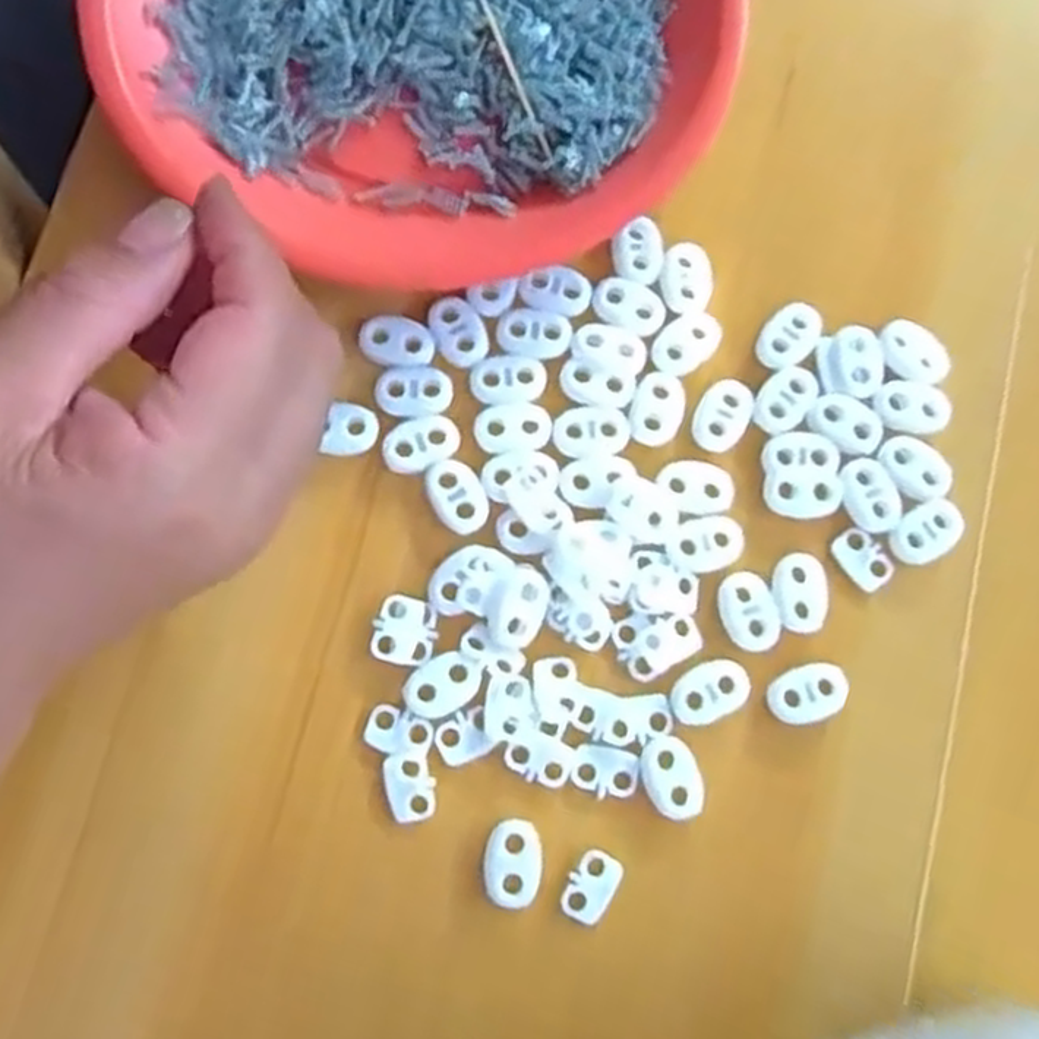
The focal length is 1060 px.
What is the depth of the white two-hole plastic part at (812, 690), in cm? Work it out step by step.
Opposite edges: (765, 694), (848, 694)
Real size ≈ 2.3 cm
Size in pixels = 848 − 765 = 83 px
Distance = focal length × real size ÷ size in pixels = 1060 × 2.3 ÷ 83 = 29.4 cm
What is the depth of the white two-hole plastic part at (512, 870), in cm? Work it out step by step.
Opposite edges: (512, 818), (512, 910)
Real size ≈ 2.5 cm
Size in pixels = 910 − 818 = 92 px
Distance = focal length × real size ÷ size in pixels = 1060 × 2.5 ÷ 92 = 28.8 cm
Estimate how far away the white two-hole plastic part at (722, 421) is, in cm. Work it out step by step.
Opposite edges: (724, 379), (724, 453)
Real size ≈ 2.2 cm
Size in pixels = 453 − 379 = 74 px
Distance = focal length × real size ÷ size in pixels = 1060 × 2.2 ÷ 74 = 31.5 cm
